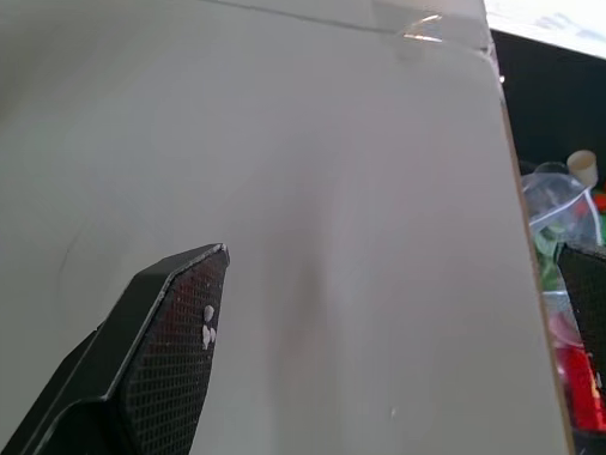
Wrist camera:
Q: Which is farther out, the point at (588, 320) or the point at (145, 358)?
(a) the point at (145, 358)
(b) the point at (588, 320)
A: (b)
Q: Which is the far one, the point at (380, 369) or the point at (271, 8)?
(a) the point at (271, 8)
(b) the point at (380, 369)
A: (a)
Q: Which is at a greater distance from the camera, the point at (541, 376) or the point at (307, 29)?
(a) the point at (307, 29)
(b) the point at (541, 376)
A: (a)
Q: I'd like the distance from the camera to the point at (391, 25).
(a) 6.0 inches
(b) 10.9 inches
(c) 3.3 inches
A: (b)
